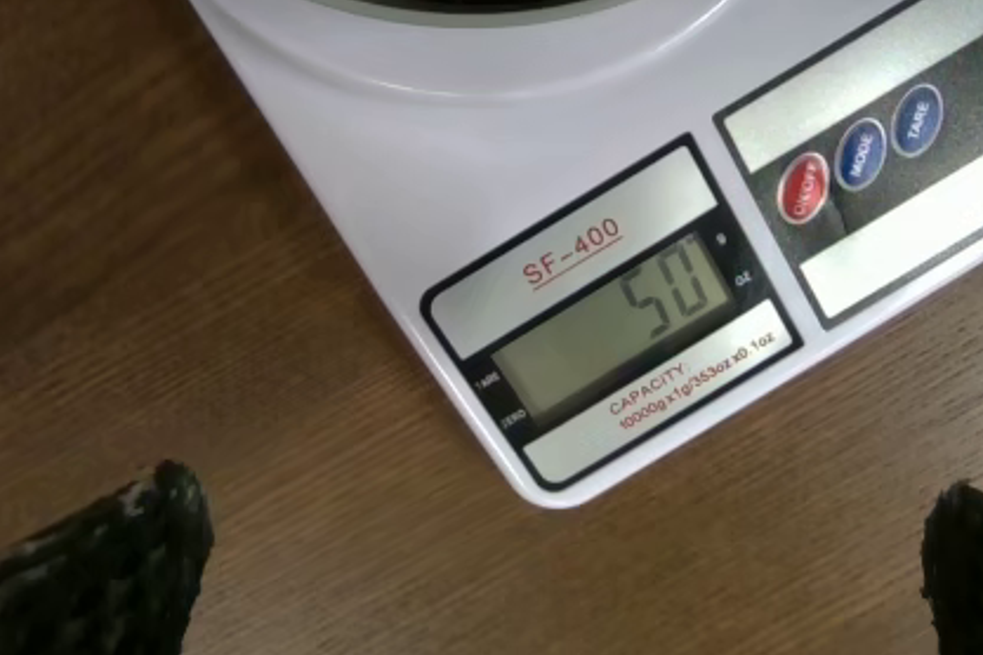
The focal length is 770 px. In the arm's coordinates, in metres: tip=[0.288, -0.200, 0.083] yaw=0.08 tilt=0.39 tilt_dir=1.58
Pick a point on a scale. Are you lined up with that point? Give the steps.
Scale: pixel (661, 187)
Going straight down, the gripper lands at: (566, 382)
Error right in the picture ≈ 0.019 m
Error up in the picture ≈ 0.043 m
Picture right, in the arm's axes = (cos(yaw), sin(yaw)) = (cos(0.08), sin(0.08)) = (0.997, 0.080)
Picture up, in the arm's axes = (-sin(yaw), cos(yaw)) = (-0.080, 0.997)
Move = error right × picture right + error up × picture up = 0.019 × (0.997, 0.080) + 0.043 × (-0.080, 0.997) = (0.016, 0.044) m
Goal = tip + move = (0.288, -0.200) + (0.016, 0.044) = (0.304, -0.156) m
Length of the move = √(0.016² + 0.044²) = 0.047 m
Lined up (within 0.02 m)? 0.047 ≥ 0.02, so no
